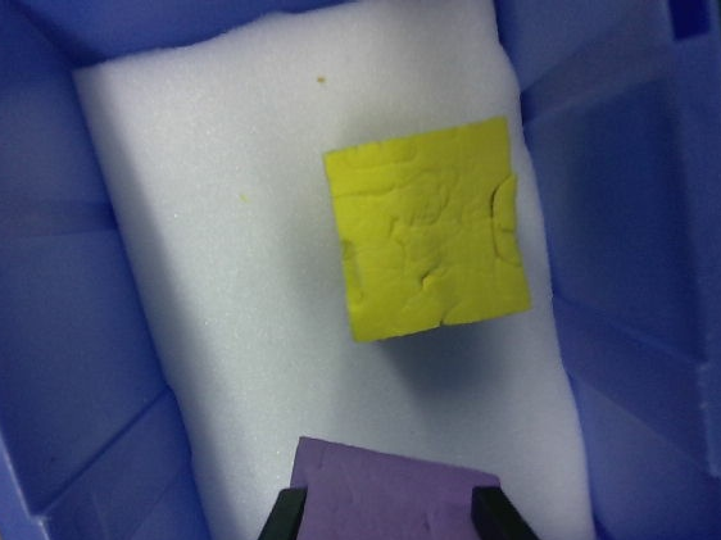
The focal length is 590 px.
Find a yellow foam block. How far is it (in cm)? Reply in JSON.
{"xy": [422, 202], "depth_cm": 18.1}
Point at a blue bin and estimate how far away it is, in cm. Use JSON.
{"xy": [40, 343], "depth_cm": 17.4}
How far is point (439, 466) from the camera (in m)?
0.171
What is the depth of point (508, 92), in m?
0.234
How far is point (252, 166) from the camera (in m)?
0.240
